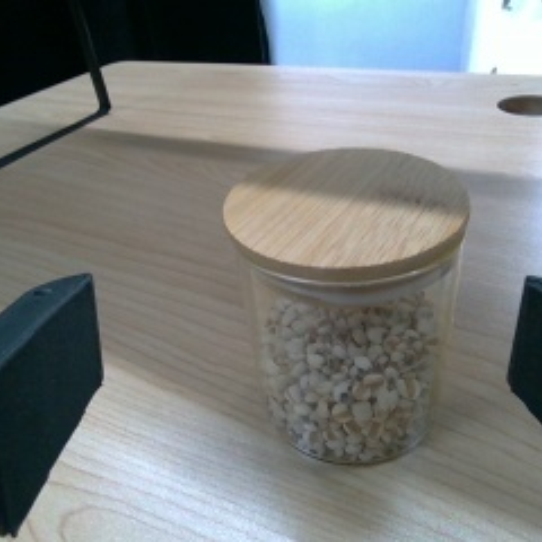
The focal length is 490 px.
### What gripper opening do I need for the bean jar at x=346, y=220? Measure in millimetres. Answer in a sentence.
The bean jar at x=346, y=220 measures 57 mm across.

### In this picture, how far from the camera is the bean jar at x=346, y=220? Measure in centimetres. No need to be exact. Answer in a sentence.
The camera sees the bean jar at x=346, y=220 at a depth of 13 cm.

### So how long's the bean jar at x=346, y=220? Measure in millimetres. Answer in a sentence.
Measured end to end, the bean jar at x=346, y=220 is approximately 101 mm.

